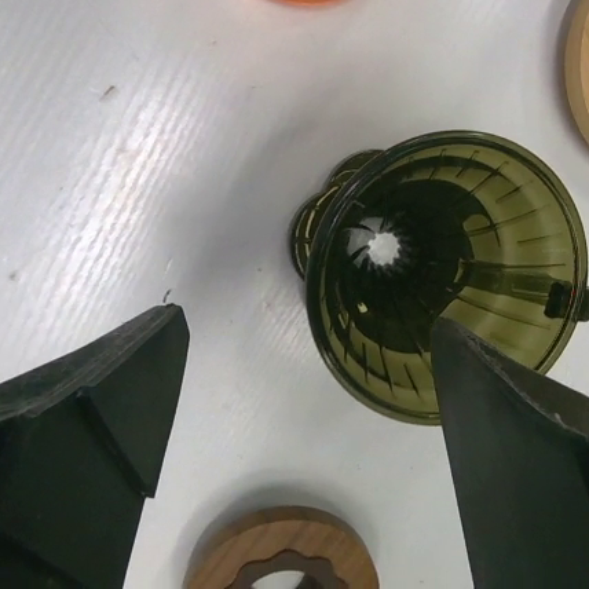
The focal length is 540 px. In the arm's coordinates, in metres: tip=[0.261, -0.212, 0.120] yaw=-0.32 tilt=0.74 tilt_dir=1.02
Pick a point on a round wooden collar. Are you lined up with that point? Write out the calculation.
Round wooden collar: pixel (302, 540)
Going straight down, the gripper lands at: (271, 258)
Error right in the image ≈ 0.011 m
Error up in the image ≈ -0.133 m
Image right, in the arm's axes = (cos(yaw), sin(yaw)) = (cos(-0.32), sin(-0.32)) = (0.949, -0.315)
Image up, in the arm's axes = (-sin(yaw), cos(yaw)) = (0.315, 0.949)
Move = error right · image right + error up · image up = 0.011 · (0.949, -0.315) + (-0.133) · (0.315, 0.949) = (-0.031, -0.130) m
New position = tip + move = (0.261, -0.212) + (-0.031, -0.130) = (0.230, -0.342) m
Length of the move = √((-0.031)² + (-0.130)²) = 0.134 m
Lined up (within 0.02 m)? 0.134 ≥ 0.02, so no
